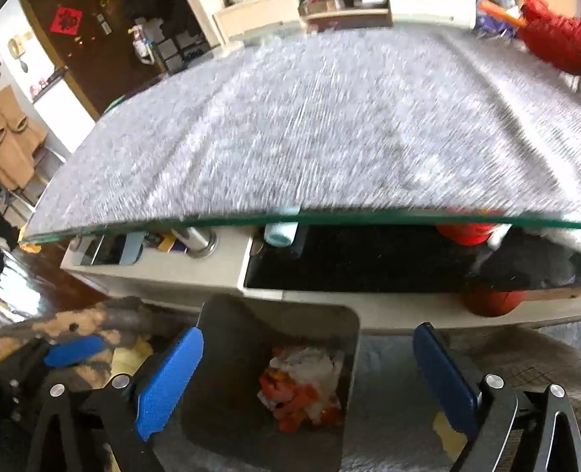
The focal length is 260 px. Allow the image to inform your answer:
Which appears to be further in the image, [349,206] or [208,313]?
[208,313]

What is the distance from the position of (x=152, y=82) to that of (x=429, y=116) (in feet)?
2.245

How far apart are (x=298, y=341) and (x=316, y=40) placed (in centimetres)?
50.2

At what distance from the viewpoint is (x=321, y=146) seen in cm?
16.9

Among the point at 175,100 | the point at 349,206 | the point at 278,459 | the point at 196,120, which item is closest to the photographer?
the point at 349,206

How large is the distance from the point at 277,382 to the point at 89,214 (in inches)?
15.19

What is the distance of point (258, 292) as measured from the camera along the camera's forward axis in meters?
0.322

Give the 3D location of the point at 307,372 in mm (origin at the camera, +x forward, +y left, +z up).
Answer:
(406, -27, -234)

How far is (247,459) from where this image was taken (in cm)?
19.6

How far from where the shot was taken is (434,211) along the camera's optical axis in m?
0.122

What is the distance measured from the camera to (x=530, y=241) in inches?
9.78

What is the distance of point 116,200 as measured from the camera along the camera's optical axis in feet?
0.716

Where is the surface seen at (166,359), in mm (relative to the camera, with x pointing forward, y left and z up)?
(80, 46, -44)

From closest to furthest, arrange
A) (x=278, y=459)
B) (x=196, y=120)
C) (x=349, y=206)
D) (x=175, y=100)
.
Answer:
(x=349, y=206), (x=278, y=459), (x=196, y=120), (x=175, y=100)

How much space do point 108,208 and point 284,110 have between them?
7.72 inches

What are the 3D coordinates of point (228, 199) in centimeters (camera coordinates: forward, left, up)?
(16.5, 4.0, 2.4)

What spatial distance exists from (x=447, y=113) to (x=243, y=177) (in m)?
0.164

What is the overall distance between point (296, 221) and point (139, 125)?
339 mm

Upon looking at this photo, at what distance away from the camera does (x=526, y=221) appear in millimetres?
103

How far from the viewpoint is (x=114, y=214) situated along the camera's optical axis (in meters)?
0.205

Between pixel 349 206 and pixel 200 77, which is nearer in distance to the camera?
pixel 349 206

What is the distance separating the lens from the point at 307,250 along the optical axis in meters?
0.333

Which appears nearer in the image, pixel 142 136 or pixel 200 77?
pixel 142 136
